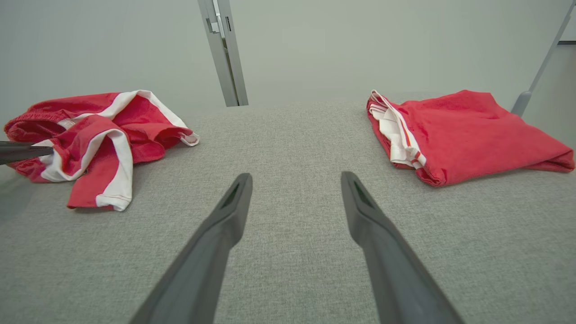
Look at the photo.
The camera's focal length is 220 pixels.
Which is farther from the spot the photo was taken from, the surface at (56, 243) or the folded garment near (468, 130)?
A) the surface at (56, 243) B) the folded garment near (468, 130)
B
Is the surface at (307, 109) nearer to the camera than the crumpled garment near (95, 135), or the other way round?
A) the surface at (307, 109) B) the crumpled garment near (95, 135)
B
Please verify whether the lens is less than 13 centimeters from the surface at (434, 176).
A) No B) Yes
A
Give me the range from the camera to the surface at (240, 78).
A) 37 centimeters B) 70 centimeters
B
